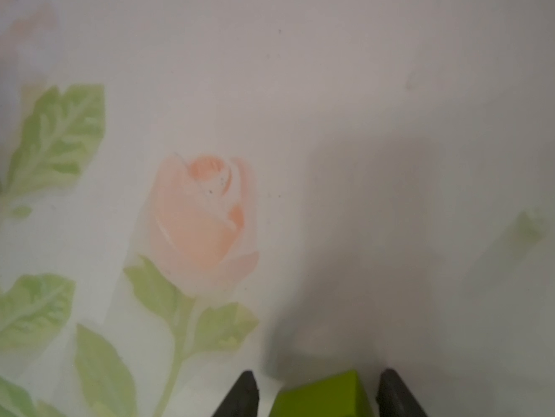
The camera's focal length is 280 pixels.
The scene depth at the spot at 222,123 is 10.0 centimetres.
Measured from the camera, the spot at 499,405 is 8.2 centimetres away.
Seen from the camera, the spot at 379,385 lies at a depth of 8.9 centimetres.
Judging by eye, the spot at 387,156 is 8.5 centimetres from the camera.
The spot at 476,110 is at a depth of 7.6 centimetres.
The spot at 260,82 sits 9.4 centimetres from the camera.
